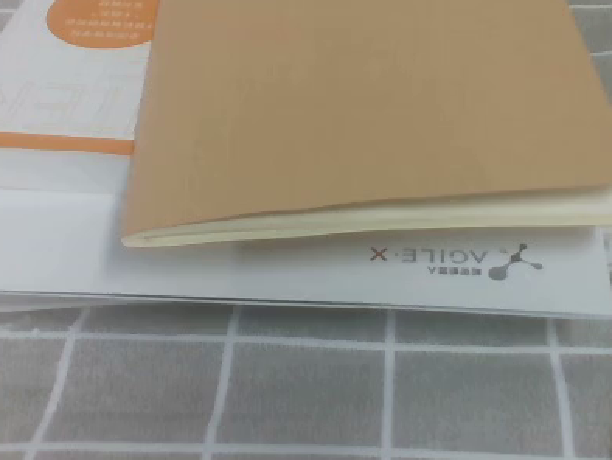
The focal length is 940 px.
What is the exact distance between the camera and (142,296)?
27.1cm

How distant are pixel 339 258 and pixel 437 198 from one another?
38 millimetres

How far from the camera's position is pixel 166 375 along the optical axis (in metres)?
0.279

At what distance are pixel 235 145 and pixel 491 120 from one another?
76 millimetres

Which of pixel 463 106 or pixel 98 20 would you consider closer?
pixel 463 106

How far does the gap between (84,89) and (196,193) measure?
0.248 ft

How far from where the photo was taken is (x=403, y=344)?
27.9cm

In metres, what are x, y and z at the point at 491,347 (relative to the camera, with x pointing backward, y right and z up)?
(-0.275, 0.055, -0.035)

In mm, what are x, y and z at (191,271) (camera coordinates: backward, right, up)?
(-276, -33, -12)

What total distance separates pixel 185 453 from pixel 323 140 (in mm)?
96

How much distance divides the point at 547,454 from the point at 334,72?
0.133 m

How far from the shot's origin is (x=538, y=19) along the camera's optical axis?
30.7 centimetres

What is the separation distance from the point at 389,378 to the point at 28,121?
14.0 centimetres

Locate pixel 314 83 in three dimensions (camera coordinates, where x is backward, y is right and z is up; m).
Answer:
(-0.295, 0.003, 0.046)

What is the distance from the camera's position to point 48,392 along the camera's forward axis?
10.98 inches

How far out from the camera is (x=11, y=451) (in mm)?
265

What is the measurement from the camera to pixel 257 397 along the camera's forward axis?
0.270 m

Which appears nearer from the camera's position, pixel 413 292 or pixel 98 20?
pixel 413 292

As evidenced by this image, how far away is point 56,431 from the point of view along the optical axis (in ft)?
0.881

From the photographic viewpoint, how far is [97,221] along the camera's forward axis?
293 mm

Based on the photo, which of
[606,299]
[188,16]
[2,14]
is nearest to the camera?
[606,299]

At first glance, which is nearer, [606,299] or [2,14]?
[606,299]

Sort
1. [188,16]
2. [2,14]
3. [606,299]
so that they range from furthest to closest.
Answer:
[2,14] > [188,16] > [606,299]
